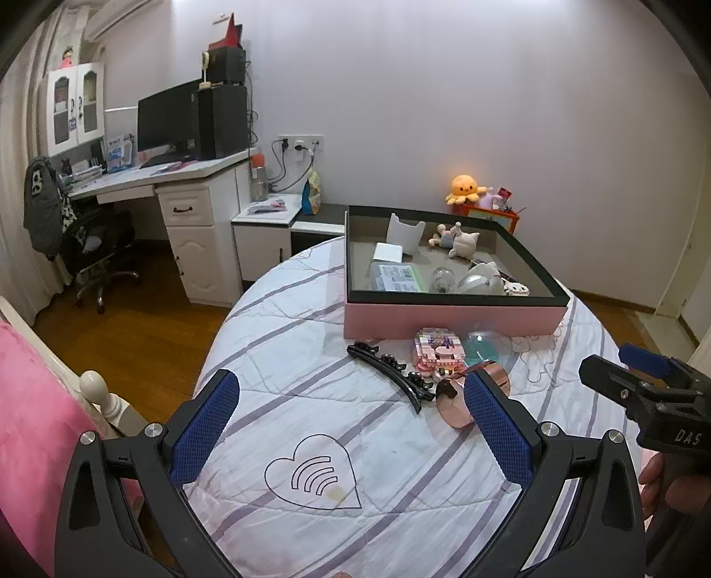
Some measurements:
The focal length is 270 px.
[request] Which is the more distant of the black hair clips @ (386,369) and the round worktop @ (310,413)?
[reply] The black hair clips
[request] From the camera's point of view, is the blue dome @ (481,347) or the copper jar @ (455,412) farther away?
[reply] The blue dome
[request] how much farther is the spot at (396,116) compared to the spot at (349,318)
[reply] 90.0 centimetres
[request] camera to the pink box @ (449,318) distance pls
[reply] 26.4 centimetres
[request] Range to the pink block toy @ (438,353)?
[reply] 23.8 centimetres
[request] Please report the distance between the lens and the spot at (158,416).
[reply] 80.6 centimetres
[request] Is the spot at (408,433) less than 30 centimetres from the camera?
[reply] Yep
[request] Seen from the camera, which is farther off, the spot at (442,317) or the spot at (516,210)?
[reply] The spot at (516,210)
